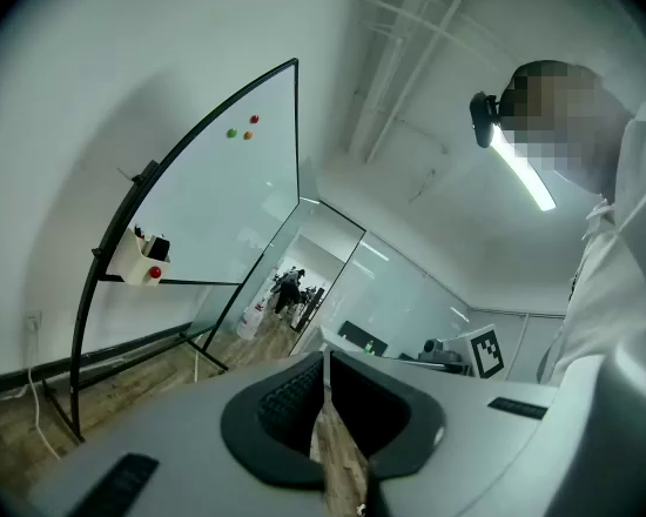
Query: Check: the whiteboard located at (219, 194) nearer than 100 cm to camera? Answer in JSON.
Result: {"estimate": true}
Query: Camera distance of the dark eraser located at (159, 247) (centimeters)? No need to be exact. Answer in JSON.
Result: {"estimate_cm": 36}
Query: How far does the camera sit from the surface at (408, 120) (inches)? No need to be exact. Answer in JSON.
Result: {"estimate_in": 71}
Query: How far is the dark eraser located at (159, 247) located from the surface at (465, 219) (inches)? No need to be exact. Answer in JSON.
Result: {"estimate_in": 136}
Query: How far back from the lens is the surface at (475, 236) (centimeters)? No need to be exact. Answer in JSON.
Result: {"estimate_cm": 249}
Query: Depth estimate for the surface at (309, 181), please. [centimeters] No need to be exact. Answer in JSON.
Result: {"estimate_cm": 221}
